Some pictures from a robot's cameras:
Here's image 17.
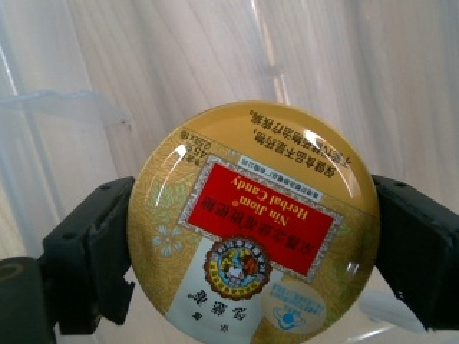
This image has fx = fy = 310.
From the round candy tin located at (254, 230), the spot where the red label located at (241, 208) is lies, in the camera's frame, 3 mm left, 6 mm up and 0 mm back.
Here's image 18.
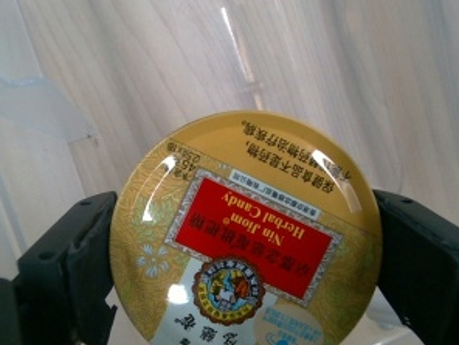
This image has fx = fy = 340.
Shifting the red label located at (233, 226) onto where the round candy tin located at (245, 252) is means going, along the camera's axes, 3 mm right, 6 mm down and 0 mm forward.
